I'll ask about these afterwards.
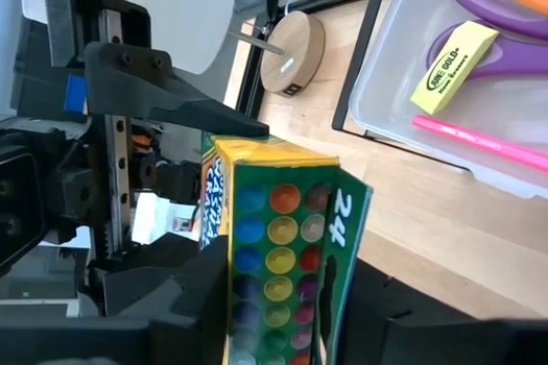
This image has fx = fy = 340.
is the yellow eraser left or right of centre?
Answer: right
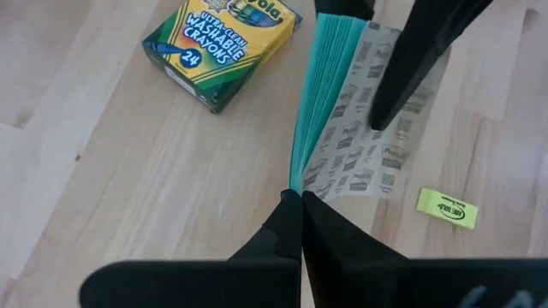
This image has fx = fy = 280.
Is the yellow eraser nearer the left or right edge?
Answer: right
